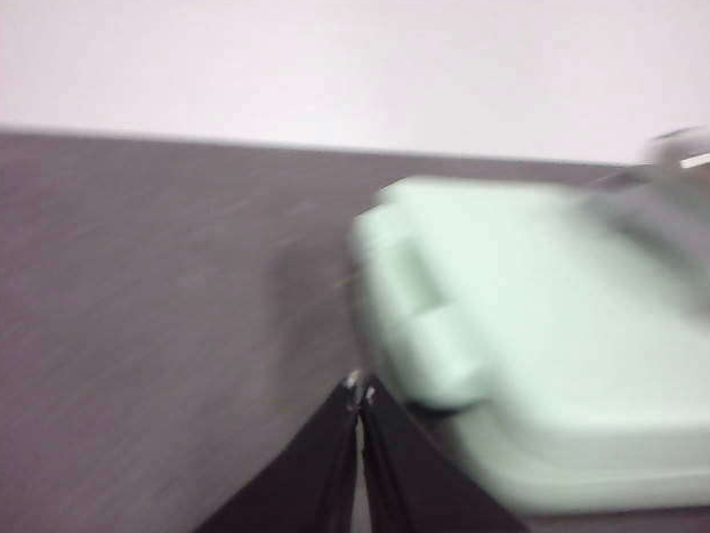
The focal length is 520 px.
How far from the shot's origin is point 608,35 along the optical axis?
70.5 centimetres

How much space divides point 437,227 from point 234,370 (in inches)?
6.30

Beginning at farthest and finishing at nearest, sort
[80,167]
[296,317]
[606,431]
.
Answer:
[80,167] → [296,317] → [606,431]

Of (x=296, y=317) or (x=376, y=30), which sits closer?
(x=296, y=317)

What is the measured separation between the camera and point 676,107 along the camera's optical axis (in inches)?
30.57

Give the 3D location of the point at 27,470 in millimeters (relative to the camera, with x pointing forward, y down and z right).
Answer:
(255, 100, -160)

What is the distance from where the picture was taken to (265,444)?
28.3cm

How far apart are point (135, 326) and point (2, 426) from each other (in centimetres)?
9.7

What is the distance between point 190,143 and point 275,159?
0.372ft

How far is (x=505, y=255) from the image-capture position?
0.317 meters

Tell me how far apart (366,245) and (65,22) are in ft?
1.589

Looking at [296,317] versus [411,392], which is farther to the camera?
[296,317]

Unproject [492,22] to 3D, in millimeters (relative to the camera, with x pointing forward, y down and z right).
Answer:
(670, -314, 177)

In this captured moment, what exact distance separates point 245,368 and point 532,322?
0.178m

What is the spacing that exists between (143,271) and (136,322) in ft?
0.216

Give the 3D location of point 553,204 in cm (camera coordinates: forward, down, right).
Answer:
(40.0, -4.8, 15.3)

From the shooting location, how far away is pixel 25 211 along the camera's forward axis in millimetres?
464

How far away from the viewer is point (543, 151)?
30.52 inches

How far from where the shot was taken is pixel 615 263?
32.4cm

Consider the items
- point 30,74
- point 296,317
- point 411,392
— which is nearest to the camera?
point 411,392

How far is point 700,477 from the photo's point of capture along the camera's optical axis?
0.754ft

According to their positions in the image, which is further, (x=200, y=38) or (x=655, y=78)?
(x=655, y=78)

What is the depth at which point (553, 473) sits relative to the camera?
0.213 metres
